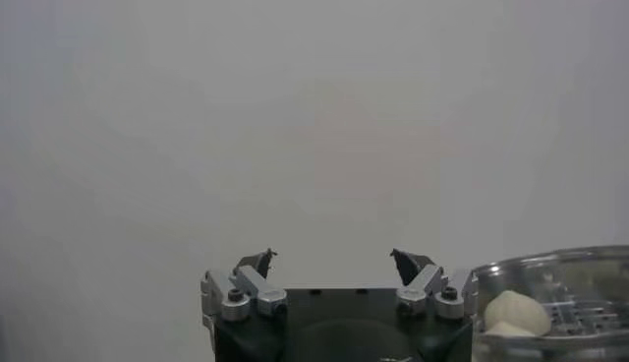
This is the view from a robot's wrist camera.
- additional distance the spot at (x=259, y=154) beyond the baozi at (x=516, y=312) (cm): 25.6
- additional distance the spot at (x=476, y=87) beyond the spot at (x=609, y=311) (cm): 27.5
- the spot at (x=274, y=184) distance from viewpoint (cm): 68.0
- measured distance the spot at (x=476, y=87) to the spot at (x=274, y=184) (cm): 49.0
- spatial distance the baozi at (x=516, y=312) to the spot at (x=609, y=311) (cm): 13.4
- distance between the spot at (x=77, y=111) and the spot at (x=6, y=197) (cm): 22.6
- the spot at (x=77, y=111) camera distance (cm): 65.8
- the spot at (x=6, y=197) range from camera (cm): 65.7
